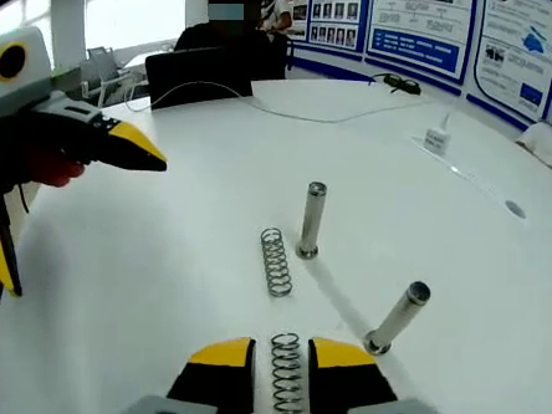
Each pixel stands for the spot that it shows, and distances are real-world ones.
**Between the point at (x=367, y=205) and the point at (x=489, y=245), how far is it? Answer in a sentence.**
The estimated distance from the point at (x=367, y=205) to the point at (x=489, y=245) is 14.3 centimeters.

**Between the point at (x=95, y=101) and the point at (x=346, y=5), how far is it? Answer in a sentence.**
The estimated distance from the point at (x=95, y=101) to the point at (x=346, y=5) is 355.0 centimeters.

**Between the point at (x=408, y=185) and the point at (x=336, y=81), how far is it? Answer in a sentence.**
The estimated distance from the point at (x=408, y=185) to the point at (x=336, y=81) is 64.4 centimeters.

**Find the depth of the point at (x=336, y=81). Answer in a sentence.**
The camera is separated from the point at (x=336, y=81) by 78.5 centimeters.

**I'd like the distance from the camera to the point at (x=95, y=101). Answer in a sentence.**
The point at (x=95, y=101) appears at a camera distance of 286.4 centimeters.

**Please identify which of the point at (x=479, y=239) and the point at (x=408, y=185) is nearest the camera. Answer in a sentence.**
Out of the point at (x=479, y=239) and the point at (x=408, y=185), closest to the camera is the point at (x=479, y=239).

